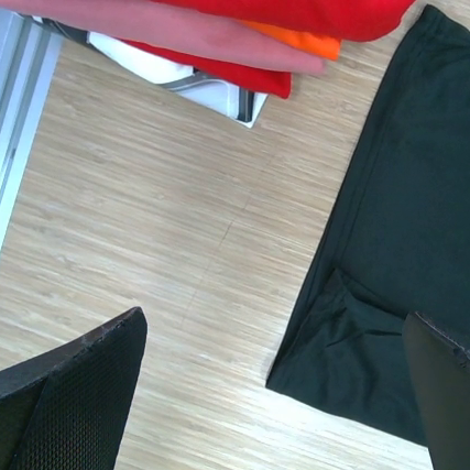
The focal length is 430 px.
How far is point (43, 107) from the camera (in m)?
0.36
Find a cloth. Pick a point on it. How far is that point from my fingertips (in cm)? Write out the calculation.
Where the fingertips would meet: pixel (278, 319), depth ≈ 14.9 cm
Cloth: pixel (325, 46), depth ≈ 29.9 cm
Forward = object depth - fingertip depth = 29.9 - 14.9 = 15.0 cm
Right of the fingertips ≈ 2.9 cm
Down from the fingertips ≈ -17.1 cm
Distance = sqrt(forward^2 + right^2 + down^2) = sqrt(15.0^2 + 2.9^2 + (-17.1)^2) = 22.9 cm
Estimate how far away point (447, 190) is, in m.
0.36
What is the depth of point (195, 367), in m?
0.37
